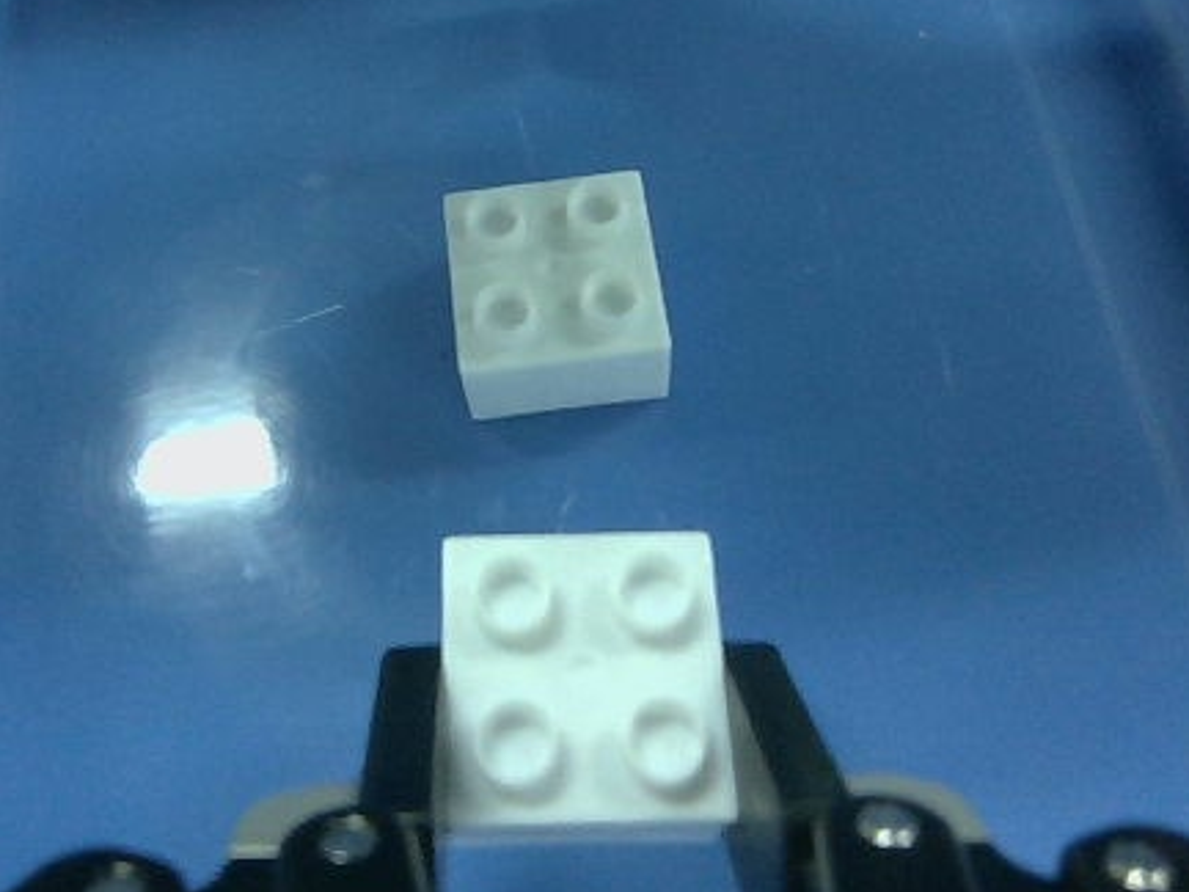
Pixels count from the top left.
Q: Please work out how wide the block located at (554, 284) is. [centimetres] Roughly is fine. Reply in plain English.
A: 3 centimeters, roughly.
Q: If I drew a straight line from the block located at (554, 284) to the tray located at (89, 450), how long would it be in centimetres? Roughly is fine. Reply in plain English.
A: It comes to 8 centimeters.
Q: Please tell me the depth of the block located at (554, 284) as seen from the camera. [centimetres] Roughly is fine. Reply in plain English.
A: 20 centimeters, roughly.
